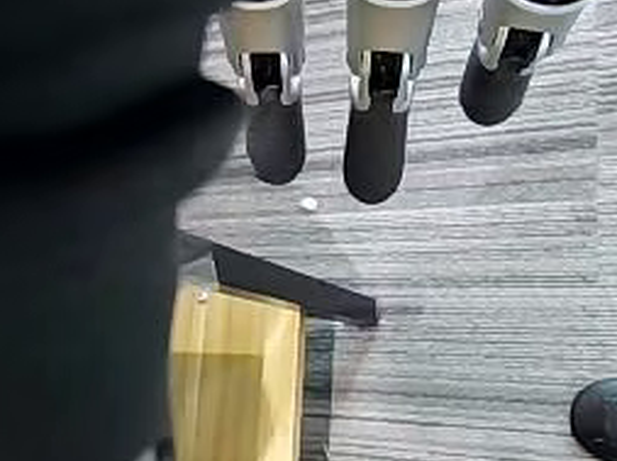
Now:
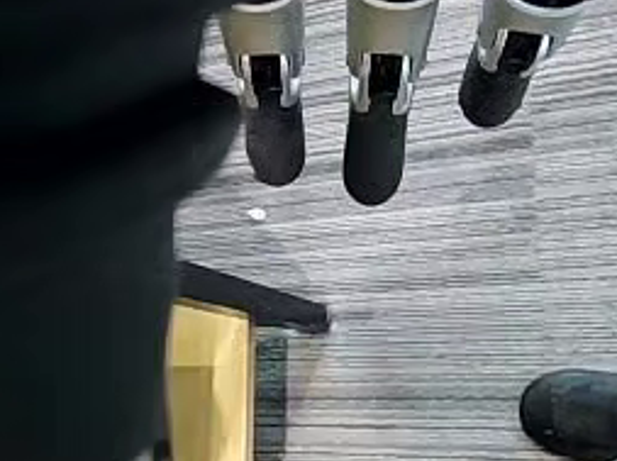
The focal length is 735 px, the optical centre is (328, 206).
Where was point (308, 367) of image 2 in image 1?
[355, 359]
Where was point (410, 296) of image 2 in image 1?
[462, 294]
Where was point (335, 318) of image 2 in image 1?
[384, 312]
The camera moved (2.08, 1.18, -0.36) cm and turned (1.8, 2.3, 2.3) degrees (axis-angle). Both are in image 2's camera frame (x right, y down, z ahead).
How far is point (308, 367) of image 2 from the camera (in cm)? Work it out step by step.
In image 1: (355, 359)
Lens distortion: small
With the camera's turn undone = (355, 359) rotated by (-1.8, -2.3, -2.3) degrees = (332, 382)
Disparity in x = 332 - 308 = 24 px
Pixels from centre = 332 - 328 = 4 px
Depth = (focal length * move right - pixels from centre * move ahead) / disparity = (735 * 2.08 - 4 * (-0.36)) / 24 = (1528.8 - (-1.44)) / 24 = 1530.24 / 24 = 63.8 cm
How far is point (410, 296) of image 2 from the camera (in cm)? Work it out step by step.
In image 1: (462, 294)
Lens distortion: small
With the camera's turn undone = (462, 294) rotated by (-1.8, -2.3, -2.3) degrees = (436, 312)
Disparity in x = 436 - 410 = 26 px
Pixels from centre = 436 - 328 = 108 px
Depth = (focal length * move right - pixels from centre * move ahead) / disparity = (735 * 2.08 - 108 * (-0.36)) / 26 = (1528.8 - (-38.88)) / 26 = 1567.68 / 26 = 60.3 cm
